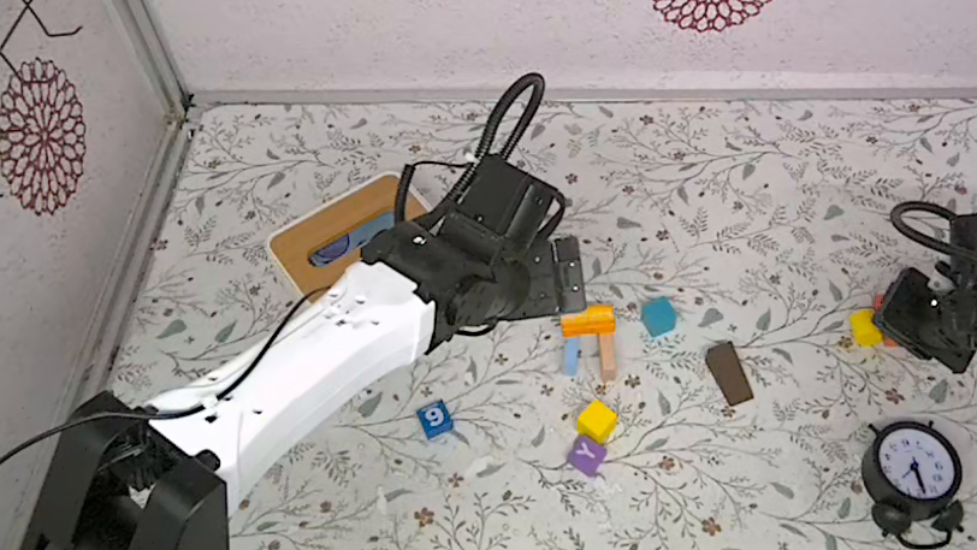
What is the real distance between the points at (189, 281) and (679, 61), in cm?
69.7
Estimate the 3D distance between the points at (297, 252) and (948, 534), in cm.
73.3
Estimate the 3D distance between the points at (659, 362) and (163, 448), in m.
0.613
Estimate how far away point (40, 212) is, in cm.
97.2
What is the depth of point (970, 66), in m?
1.261
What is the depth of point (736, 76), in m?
1.280
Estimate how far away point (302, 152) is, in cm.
117.9
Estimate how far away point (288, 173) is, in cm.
115.6
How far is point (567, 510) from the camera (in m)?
0.875
